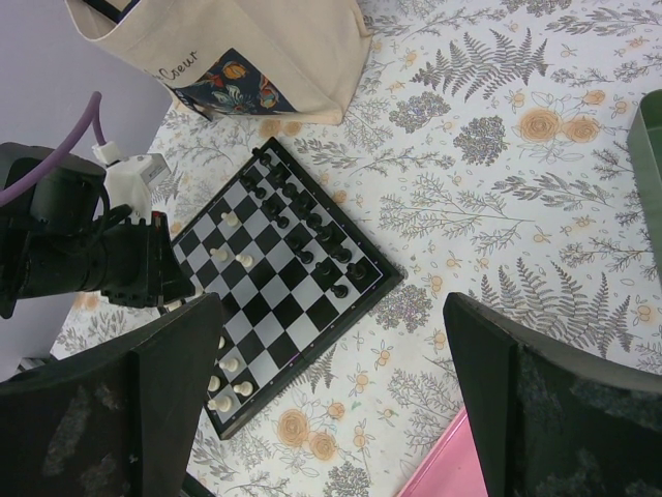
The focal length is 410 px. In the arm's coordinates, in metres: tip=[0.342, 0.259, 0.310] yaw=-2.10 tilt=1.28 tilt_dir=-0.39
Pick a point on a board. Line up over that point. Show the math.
Board: pixel (286, 316)
Spot straight below the gripper: (463, 372)
Offset right in the picture ≈ -0.189 m
Offset up in the picture ≈ 0.072 m
Picture right, in the arm's axes = (cos(yaw), sin(yaw)) = (cos(-2.10), sin(-2.10)) = (-0.505, -0.863)
Picture up, in the arm's axes = (-sin(yaw), cos(yaw)) = (0.863, -0.505)
Move = offset right × picture right + offset up × picture up = -0.189 × (-0.505, -0.863) + 0.072 × (0.863, -0.505) = (0.158, 0.127) m
Target = tip + move = (0.342, 0.259) + (0.158, 0.127) = (0.500, 0.386) m
Distance to move = √(0.158² + 0.127²) = 0.203 m
Lined up before moving (within 0.02 m)? 0.203 ≥ 0.02, so no
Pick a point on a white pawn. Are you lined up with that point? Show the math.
White pawn: pixel (244, 388)
Spot straight below the gripper: (463, 372)
Offset right in the picture ≈ -0.244 m
Offset up in the picture ≈ -0.007 m
Picture right, in the arm's axes = (cos(yaw), sin(yaw)) = (cos(-2.10), sin(-2.10)) = (-0.505, -0.863)
Picture up, in the arm's axes = (-sin(yaw), cos(yaw)) = (0.863, -0.505)
Move = offset right × picture right + offset up × picture up = -0.244 × (-0.505, -0.863) + (-0.007) × (0.863, -0.505) = (0.117, 0.214) m
Target = tip + move = (0.342, 0.259) + (0.117, 0.214) = (0.459, 0.473) m
Distance to move = √(0.117² + 0.214²) = 0.244 m
Lined up (within 0.02 m)? 0.244 ≥ 0.02, so no
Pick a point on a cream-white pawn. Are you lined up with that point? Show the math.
Cream-white pawn: pixel (246, 261)
Spot straight below the gripper: (463, 372)
Offset right in the picture ≈ -0.246 m
Offset up in the picture ≈ 0.148 m
Picture right, in the arm's axes = (cos(yaw), sin(yaw)) = (cos(-2.10), sin(-2.10)) = (-0.505, -0.863)
Picture up, in the arm's axes = (-sin(yaw), cos(yaw)) = (0.863, -0.505)
Move = offset right × picture right + offset up × picture up = -0.246 × (-0.505, -0.863) + 0.148 × (0.863, -0.505) = (0.252, 0.138) m
Target = tip + move = (0.342, 0.259) + (0.252, 0.138) = (0.594, 0.397) m
Distance to move = √(0.252² + 0.138²) = 0.287 m
Lined up (within 0.02 m)? 0.287 ≥ 0.02, so no
